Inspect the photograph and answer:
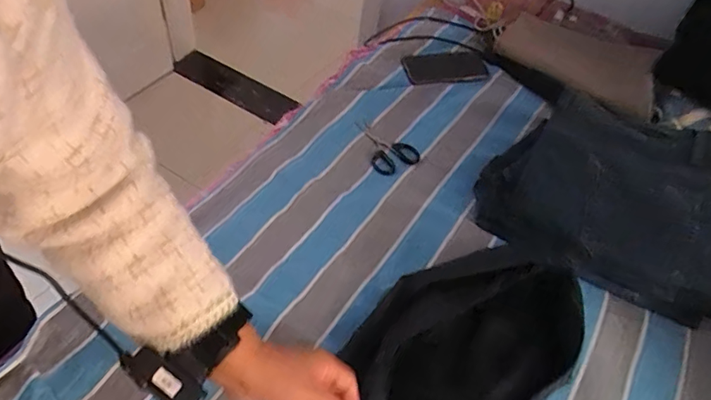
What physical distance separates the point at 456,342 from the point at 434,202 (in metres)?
0.220

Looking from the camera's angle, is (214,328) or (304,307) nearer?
(214,328)

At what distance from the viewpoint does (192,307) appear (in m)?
0.409

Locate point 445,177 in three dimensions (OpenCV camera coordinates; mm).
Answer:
(138, -35, 746)

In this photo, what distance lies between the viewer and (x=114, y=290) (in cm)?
39.7

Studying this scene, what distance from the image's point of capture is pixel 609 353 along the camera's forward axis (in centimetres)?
58.9

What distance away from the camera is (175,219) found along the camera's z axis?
16.45 inches

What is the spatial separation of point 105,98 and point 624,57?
971mm

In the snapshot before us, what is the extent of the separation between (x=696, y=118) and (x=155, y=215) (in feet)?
2.965

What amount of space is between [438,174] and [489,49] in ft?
1.118

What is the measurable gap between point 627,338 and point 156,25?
1.802m

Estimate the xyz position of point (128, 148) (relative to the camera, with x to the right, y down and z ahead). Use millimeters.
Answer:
(-183, -41, 387)

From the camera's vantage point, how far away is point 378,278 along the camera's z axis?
0.606 metres

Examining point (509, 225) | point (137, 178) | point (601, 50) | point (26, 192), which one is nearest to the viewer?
point (26, 192)

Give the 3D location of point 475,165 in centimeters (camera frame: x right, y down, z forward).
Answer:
(19.0, -5.5, 76.3)

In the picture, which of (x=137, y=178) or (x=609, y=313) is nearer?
(x=137, y=178)

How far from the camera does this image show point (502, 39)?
1.032m

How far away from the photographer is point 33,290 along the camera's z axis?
2.152 ft

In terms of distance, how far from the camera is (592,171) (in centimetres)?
66.0

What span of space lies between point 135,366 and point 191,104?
1555 millimetres

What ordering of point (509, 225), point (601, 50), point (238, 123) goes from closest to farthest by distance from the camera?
point (509, 225) → point (601, 50) → point (238, 123)

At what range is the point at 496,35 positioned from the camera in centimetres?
94.9

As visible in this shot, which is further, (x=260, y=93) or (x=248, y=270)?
(x=260, y=93)
